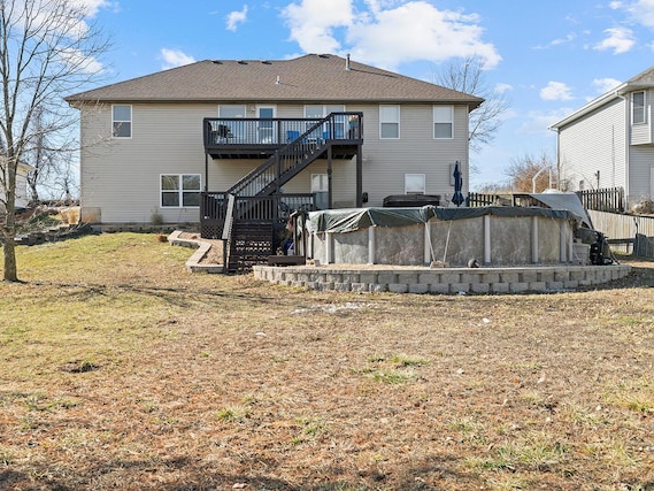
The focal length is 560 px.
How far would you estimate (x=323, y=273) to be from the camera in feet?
37.1

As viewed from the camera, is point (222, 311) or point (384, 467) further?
point (222, 311)

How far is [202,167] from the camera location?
860 inches

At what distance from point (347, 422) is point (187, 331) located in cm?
406

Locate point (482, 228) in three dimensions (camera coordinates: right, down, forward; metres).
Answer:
(3.32, -0.37, 12.04)

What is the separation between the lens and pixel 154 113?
2164cm

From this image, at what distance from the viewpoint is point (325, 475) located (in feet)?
10.3

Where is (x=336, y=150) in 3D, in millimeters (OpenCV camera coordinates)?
(328, -3432, 20104)

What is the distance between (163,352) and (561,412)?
4.16 m

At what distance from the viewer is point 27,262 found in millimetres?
15339

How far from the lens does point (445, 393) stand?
14.8 ft

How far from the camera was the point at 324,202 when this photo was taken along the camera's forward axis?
21.0 m

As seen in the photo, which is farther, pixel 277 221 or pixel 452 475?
pixel 277 221

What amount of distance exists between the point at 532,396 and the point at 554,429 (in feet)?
2.14

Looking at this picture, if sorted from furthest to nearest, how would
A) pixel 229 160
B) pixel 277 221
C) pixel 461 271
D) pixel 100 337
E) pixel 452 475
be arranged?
pixel 229 160
pixel 277 221
pixel 461 271
pixel 100 337
pixel 452 475

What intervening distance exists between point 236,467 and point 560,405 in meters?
2.44

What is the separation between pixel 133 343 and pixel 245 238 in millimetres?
7921

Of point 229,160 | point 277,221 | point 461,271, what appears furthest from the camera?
point 229,160

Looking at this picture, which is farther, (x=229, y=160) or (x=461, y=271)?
(x=229, y=160)

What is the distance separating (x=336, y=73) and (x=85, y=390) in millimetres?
21110

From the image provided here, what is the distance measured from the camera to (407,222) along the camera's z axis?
1178 centimetres

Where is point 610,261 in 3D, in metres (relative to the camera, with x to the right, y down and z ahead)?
(6.76, 0.38, 13.44)

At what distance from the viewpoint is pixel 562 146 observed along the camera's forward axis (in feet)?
108
